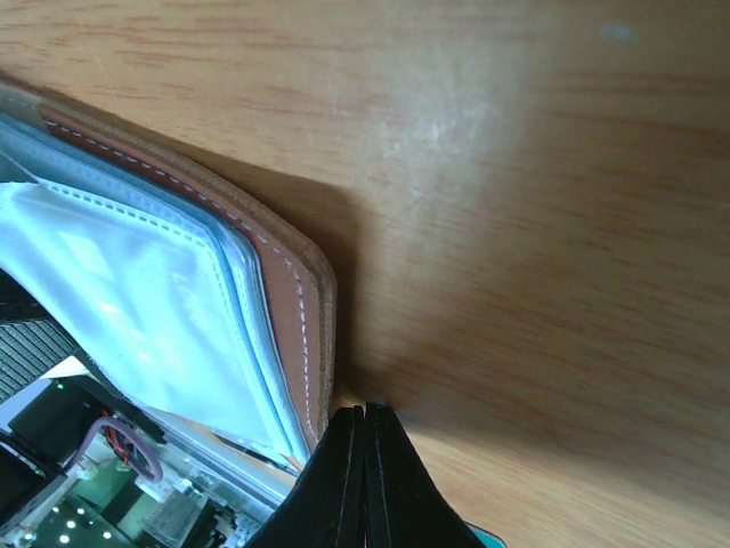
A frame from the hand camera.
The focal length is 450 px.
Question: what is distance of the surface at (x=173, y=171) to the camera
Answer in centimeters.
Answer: Roughly 6.2 centimeters from the viewpoint.

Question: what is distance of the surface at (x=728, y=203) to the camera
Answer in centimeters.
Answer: Roughly 3.1 centimeters from the viewpoint.

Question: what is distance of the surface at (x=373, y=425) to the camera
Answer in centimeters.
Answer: Roughly 8.1 centimeters from the viewpoint.

